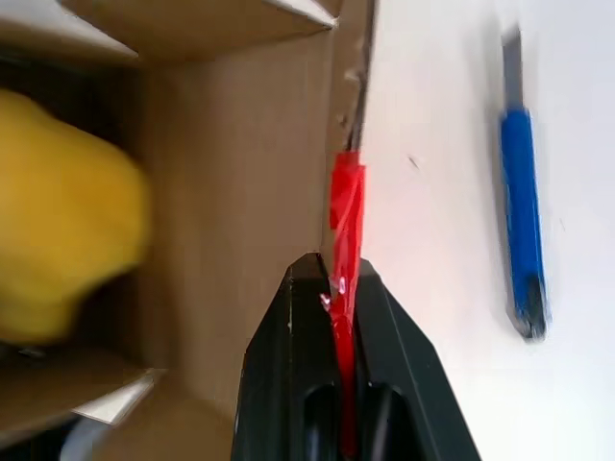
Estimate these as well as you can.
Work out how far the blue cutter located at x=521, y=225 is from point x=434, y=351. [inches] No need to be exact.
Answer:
6
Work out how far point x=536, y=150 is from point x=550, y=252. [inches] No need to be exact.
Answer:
2
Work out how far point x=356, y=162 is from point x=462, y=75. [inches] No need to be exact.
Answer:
6
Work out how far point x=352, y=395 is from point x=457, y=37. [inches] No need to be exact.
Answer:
7
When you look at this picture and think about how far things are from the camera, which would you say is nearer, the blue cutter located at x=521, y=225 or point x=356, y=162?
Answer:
point x=356, y=162
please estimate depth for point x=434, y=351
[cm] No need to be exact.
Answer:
6
